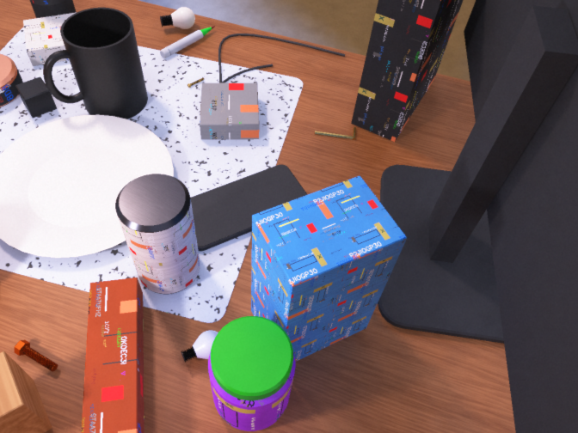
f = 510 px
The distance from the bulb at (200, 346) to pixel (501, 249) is 28 cm.
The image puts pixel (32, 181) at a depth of 60 cm.
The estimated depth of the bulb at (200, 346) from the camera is 48 cm.
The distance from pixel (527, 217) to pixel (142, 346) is 36 cm.
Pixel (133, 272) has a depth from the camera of 54 cm.
